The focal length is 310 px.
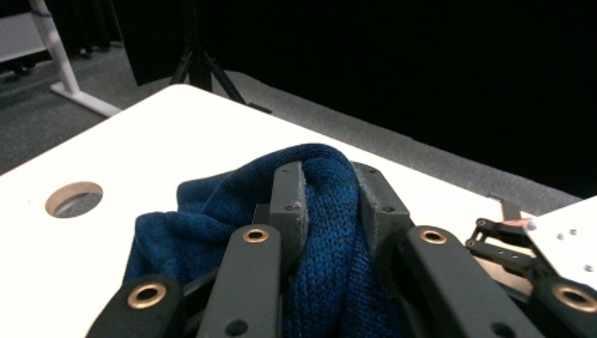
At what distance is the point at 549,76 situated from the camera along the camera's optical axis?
0.944 m

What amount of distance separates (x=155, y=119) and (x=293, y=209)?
0.399 metres

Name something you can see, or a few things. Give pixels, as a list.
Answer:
- blue garment (310,211)

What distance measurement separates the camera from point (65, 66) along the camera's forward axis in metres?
1.404

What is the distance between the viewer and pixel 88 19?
71.18 inches

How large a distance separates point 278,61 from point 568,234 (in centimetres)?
130.8

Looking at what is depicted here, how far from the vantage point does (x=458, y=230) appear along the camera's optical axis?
0.347m

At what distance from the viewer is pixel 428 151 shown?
1510mm

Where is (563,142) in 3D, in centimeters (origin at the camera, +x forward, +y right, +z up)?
(103.3, 90.4, 9.0)

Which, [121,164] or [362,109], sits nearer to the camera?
[121,164]

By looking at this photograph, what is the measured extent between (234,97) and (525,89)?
3.743 feet

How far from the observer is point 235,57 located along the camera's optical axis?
4.745 ft

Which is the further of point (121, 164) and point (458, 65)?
point (458, 65)

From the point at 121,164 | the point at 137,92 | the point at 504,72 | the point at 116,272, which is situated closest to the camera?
the point at 116,272

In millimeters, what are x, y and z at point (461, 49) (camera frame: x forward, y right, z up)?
(1004, 537, 395)

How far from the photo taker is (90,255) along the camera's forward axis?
0.864ft

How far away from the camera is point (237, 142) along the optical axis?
1.325 feet

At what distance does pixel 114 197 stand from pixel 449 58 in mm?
1086
